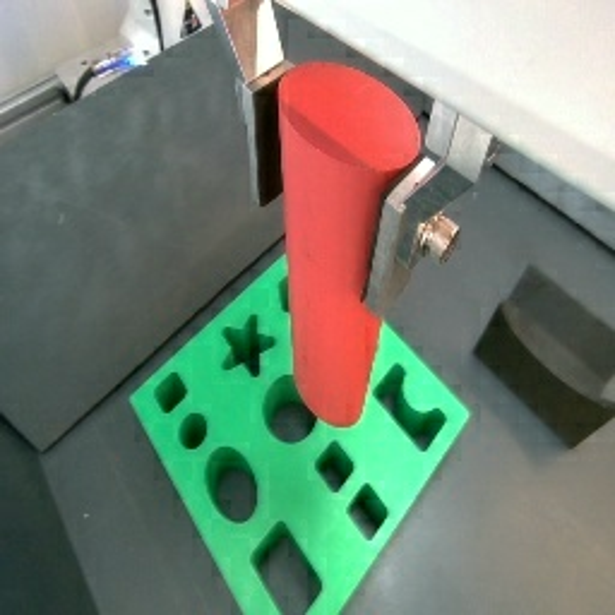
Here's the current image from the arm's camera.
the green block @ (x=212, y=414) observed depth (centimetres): 36
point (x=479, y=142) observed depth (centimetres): 9
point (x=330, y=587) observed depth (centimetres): 29
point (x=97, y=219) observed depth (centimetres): 40
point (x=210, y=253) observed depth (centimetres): 47
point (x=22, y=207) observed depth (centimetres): 37
